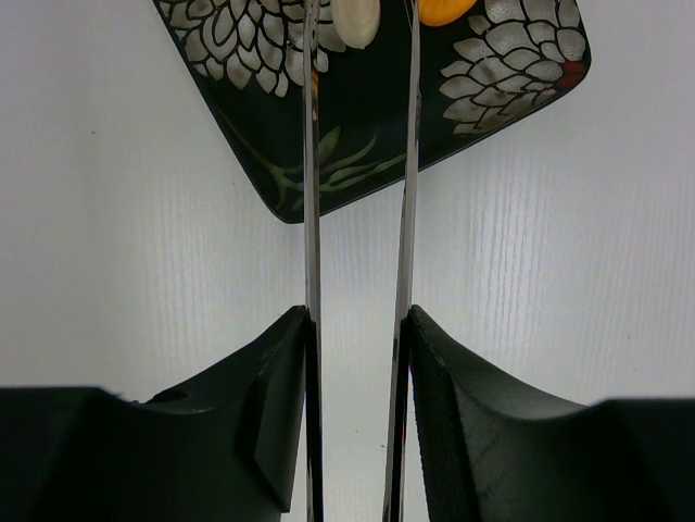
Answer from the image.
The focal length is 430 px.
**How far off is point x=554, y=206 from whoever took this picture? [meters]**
About 0.26 m

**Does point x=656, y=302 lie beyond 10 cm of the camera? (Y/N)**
Y

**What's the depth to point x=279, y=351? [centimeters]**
About 10 cm

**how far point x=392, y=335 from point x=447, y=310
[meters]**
About 0.04 m

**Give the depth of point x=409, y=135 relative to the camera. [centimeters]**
About 24 cm

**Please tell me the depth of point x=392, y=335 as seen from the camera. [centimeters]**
About 28 cm

